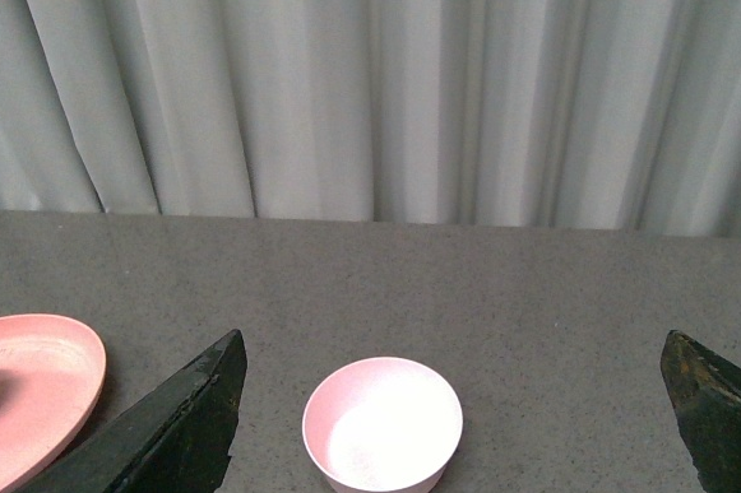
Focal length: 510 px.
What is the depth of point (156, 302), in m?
0.577
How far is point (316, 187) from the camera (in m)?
0.717
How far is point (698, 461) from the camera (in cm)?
8.8
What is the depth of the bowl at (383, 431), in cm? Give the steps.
Real span ≈ 12.4 cm
Edge pixels: (329, 483), (438, 374)
Apparent span = √((438 − 329)² + (483 − 374)²) = 154 px
Depth = focal length × real span ÷ apparent span = 510 × 12.4 ÷ 154 = 41.1 cm
